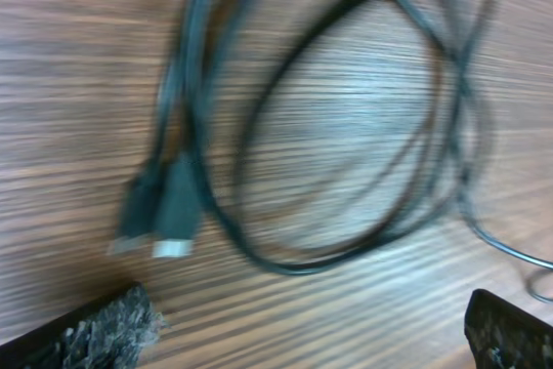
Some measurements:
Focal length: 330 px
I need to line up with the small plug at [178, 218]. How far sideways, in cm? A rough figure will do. left 4
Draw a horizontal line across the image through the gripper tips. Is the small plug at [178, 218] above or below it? above
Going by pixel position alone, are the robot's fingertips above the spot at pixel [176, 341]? yes
